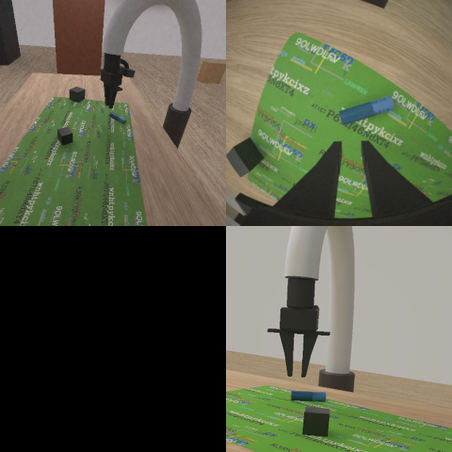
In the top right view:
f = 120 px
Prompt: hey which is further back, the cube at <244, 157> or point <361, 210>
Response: point <361, 210>

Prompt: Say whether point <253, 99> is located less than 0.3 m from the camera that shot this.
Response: yes

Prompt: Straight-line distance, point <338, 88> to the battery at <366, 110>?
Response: 4.5 cm

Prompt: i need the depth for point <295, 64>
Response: 14.5 cm

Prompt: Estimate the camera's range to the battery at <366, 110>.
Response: 13.3 cm

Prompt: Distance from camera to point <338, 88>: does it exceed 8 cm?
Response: yes

